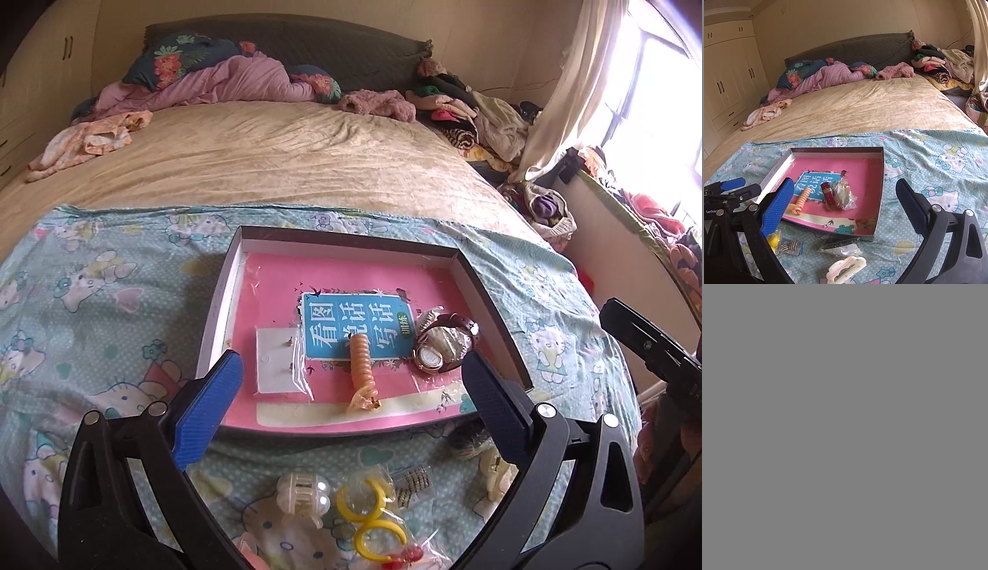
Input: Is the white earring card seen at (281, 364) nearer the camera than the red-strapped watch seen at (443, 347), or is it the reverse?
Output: The white earring card
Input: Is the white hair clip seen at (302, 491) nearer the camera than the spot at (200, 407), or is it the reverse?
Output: The spot at (200, 407)
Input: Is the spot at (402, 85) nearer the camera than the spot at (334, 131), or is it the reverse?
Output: The spot at (334, 131)
